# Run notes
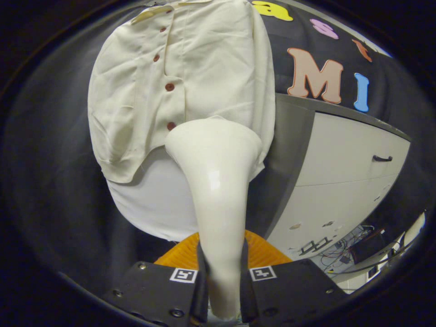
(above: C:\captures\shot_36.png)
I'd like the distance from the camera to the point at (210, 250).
9.4 centimeters
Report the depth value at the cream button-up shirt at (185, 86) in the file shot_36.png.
17.5 centimeters
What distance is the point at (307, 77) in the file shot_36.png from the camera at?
43.6 centimeters
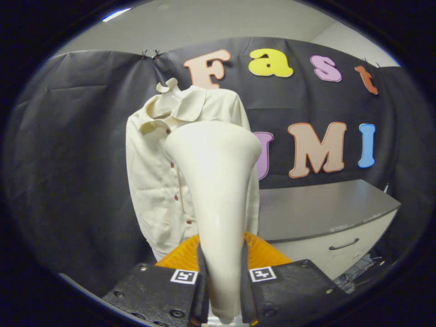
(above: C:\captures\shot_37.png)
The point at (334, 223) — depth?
25.9 centimeters
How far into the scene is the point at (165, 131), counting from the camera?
35.7 centimeters
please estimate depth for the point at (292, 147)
62.9 centimeters
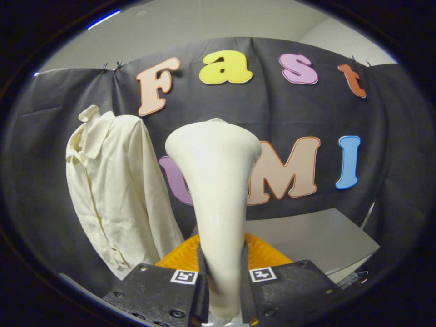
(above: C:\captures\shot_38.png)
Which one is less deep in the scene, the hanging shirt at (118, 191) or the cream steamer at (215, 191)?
The cream steamer
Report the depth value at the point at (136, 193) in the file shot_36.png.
25.0 centimeters
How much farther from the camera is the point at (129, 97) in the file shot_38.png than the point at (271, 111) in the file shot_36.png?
38.6 centimeters
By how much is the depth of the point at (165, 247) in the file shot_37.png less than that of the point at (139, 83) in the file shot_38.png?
19.0 centimeters
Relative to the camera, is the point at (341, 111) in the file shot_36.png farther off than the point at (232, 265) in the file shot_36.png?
Yes
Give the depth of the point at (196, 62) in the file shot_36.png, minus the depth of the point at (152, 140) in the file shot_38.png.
-46.9 centimeters
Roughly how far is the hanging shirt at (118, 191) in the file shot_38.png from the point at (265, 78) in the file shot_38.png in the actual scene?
68.2 centimeters
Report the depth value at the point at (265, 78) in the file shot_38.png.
49.8 centimeters
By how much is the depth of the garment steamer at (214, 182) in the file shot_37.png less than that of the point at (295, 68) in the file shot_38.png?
34.1 centimeters
